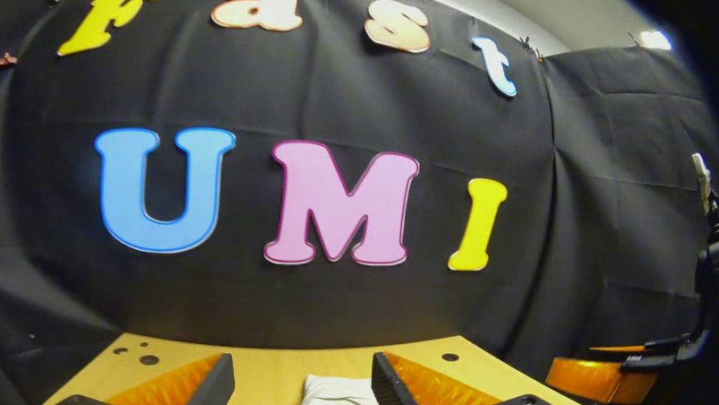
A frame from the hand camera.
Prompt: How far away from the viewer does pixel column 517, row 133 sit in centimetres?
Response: ~87.0 centimeters

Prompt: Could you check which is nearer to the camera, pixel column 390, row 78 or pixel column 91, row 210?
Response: Pixel column 91, row 210

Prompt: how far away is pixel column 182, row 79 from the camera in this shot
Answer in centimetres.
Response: ~53.6 centimeters

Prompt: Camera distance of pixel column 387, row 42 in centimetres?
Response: ~69.8 centimeters

